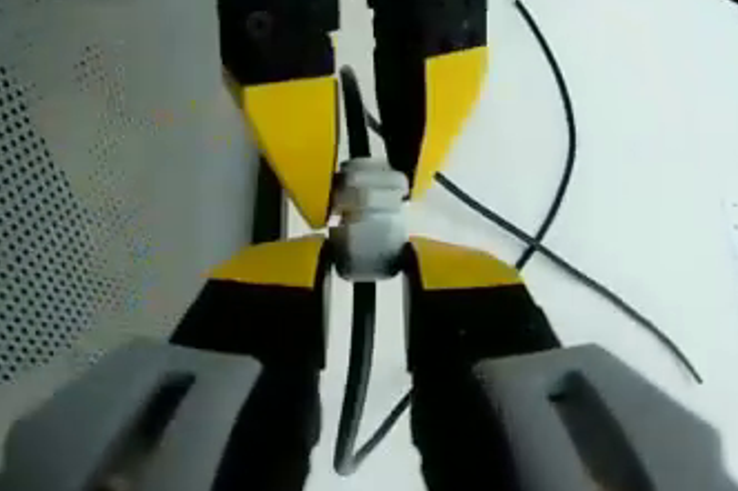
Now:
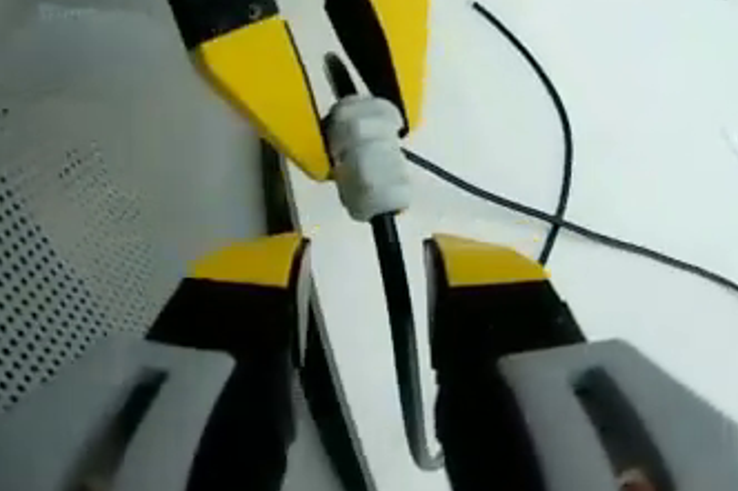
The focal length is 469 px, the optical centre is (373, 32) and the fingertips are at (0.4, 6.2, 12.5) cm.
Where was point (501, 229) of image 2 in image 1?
[480, 238]
